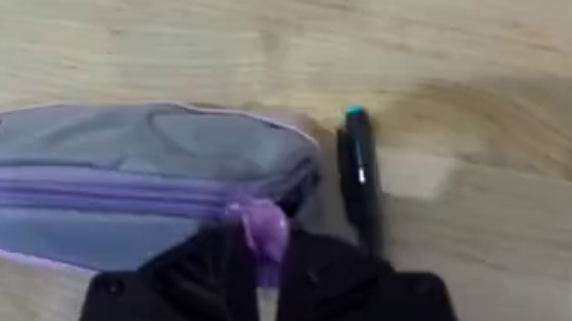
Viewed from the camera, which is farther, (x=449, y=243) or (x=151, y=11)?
(x=151, y=11)

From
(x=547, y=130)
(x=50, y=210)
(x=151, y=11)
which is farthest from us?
(x=151, y=11)

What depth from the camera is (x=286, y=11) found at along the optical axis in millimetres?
314

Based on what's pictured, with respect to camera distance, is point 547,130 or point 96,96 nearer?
point 547,130

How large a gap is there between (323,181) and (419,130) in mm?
52

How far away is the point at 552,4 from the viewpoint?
11.42 inches

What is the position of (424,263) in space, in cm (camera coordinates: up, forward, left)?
(-5.0, 29.9, -6.6)

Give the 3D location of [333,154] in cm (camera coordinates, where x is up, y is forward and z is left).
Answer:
(0.3, 30.9, -2.3)

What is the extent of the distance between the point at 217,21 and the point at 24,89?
0.381 ft

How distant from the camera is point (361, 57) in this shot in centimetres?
30.6

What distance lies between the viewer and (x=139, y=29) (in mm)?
329

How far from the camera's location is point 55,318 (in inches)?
13.28

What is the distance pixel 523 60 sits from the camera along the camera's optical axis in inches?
11.49

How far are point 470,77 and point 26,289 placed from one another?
260mm

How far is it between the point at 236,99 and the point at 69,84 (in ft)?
0.312

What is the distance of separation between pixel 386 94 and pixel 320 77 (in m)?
0.033

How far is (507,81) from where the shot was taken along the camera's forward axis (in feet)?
0.961

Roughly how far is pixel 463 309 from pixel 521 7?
0.142m

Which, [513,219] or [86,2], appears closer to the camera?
[513,219]

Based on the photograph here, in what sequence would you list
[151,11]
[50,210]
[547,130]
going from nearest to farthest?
[50,210]
[547,130]
[151,11]

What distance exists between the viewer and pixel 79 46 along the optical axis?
336 millimetres

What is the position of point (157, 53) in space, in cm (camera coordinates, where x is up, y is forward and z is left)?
(5.6, 32.7, 6.7)

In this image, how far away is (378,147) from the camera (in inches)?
11.97
